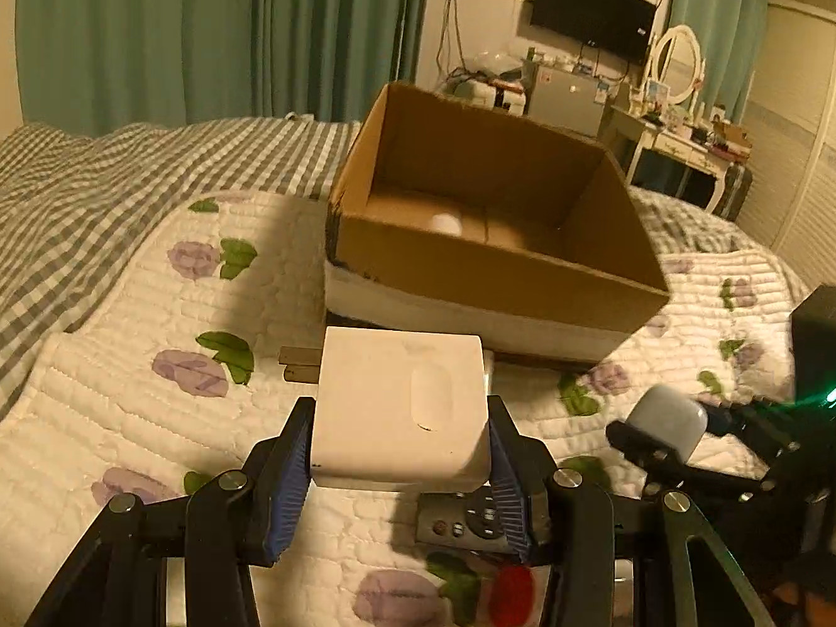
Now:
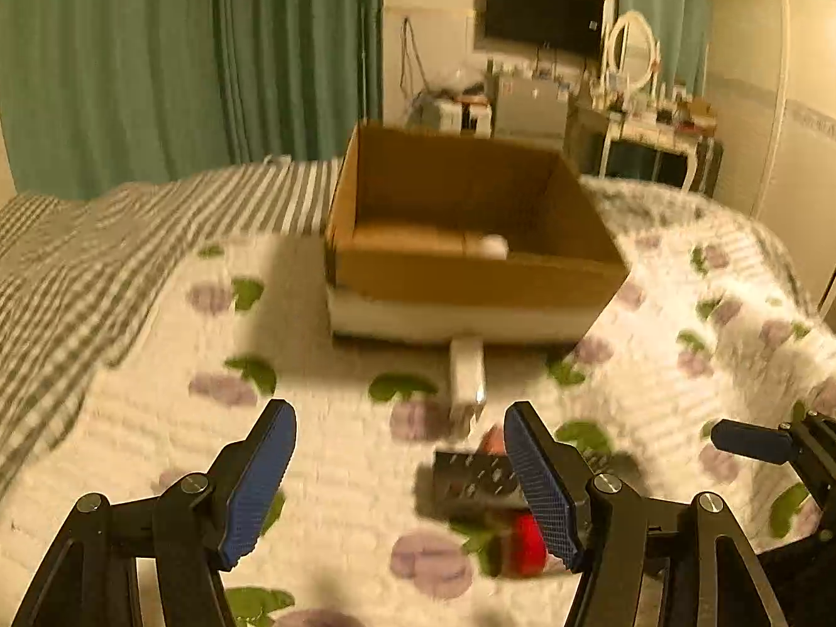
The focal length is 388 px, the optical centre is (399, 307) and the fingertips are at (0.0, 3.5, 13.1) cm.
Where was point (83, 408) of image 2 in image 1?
[30, 379]
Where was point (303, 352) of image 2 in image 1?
[289, 336]
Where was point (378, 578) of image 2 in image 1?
[338, 620]
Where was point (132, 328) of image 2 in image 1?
[102, 286]
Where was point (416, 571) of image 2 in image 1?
[382, 614]
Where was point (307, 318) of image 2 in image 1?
[298, 296]
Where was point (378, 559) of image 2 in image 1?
[340, 597]
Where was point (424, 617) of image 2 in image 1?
out of view
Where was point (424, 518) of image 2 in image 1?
[399, 555]
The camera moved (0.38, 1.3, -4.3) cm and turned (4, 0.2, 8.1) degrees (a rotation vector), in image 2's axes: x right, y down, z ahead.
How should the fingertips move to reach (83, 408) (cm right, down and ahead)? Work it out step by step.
Match in image 1: (30, 379)
Lens distortion: too large to triangulate
Estimated depth ≈ 16.6 cm
Right of the camera ≈ -18.6 cm
Down from the camera ≈ 5.9 cm
From the fingertips = (right, down, depth) − fingertips = (-18.6, 5.9, 16.6) − (0.0, 3.5, 13.1) = (-18.6, 2.4, 3.5) cm
Is that point where the fingertips would close? no
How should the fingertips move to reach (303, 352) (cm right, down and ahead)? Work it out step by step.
Match in image 1: (289, 336)
Lens distortion: small
With the camera's turn undone = (289, 336) rotated by (-4, -0.2, -8.1) degrees = (294, 379)
Disparity in y = 379 − 352 = 27 px
Pixels from centre = 379 − 307 = 72 px
Depth = (focal length × move down − pixels from centre × move ahead) ÷ disparity = (388 × 1.3 − 72 × (-4.3)) ÷ 27 = (504.4 − (-309.6)) ÷ 27 = 814 ÷ 27 = 30.1 cm
Right of the camera ≈ -7.6 cm
Down from the camera ≈ 3.5 cm
From the fingertips = (right, down, depth) − fingertips = (-7.6, 3.5, 30.1) − (0.0, 3.5, 13.1) = (-7.6, 0.0, 17.0) cm
Is that point where the fingertips would close? no
